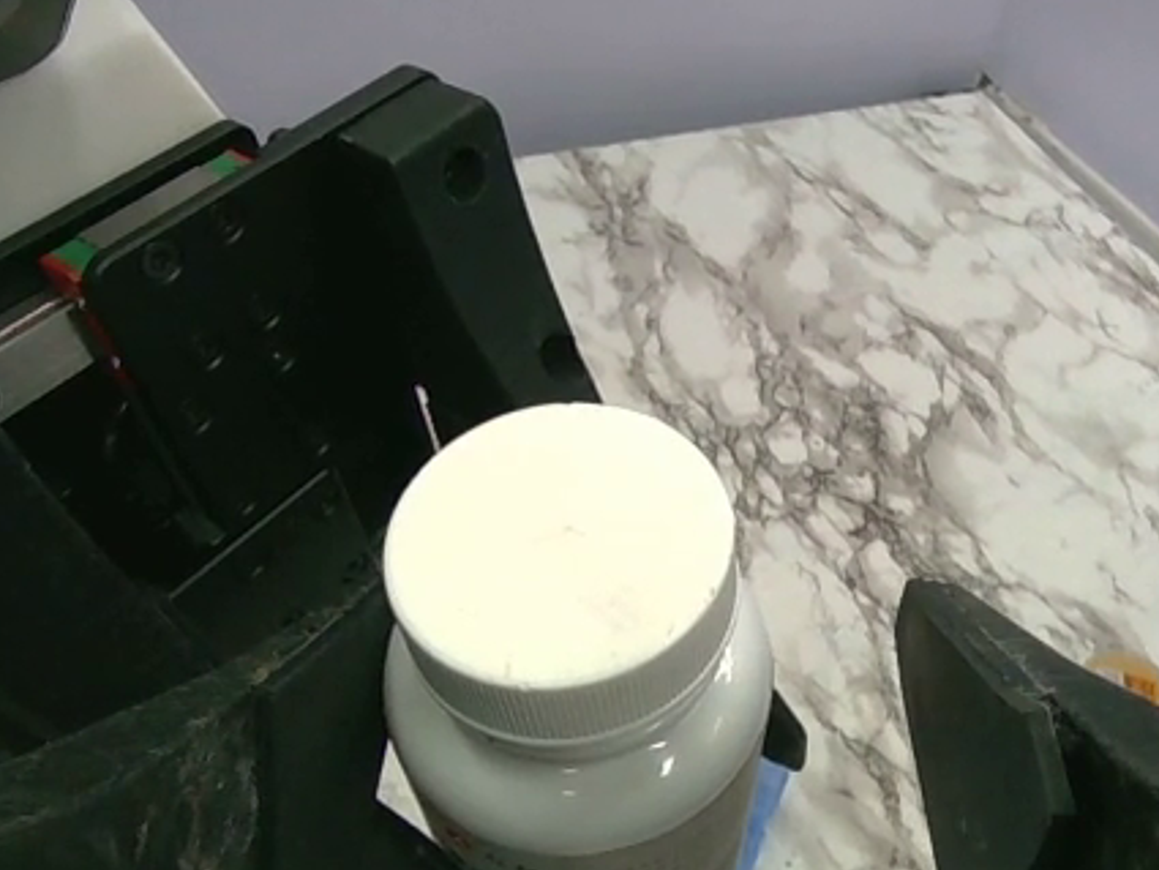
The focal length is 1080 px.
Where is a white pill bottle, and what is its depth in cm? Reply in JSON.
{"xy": [579, 655], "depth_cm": 10.8}
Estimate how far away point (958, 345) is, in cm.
67.0
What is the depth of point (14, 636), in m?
0.12
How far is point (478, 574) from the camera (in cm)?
11.4
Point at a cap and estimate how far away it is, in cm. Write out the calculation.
Location: (563, 546)
Endpoints: (401, 627), (732, 517)
Apparent size = sqrt((732 - 401)^2 + (627 - 517)^2) = 349 px
True size ≈ 3.7 cm
Distance from the camera = focal length * true size / apparent size = 1080 * 3.7 / 349 = 11.4 cm
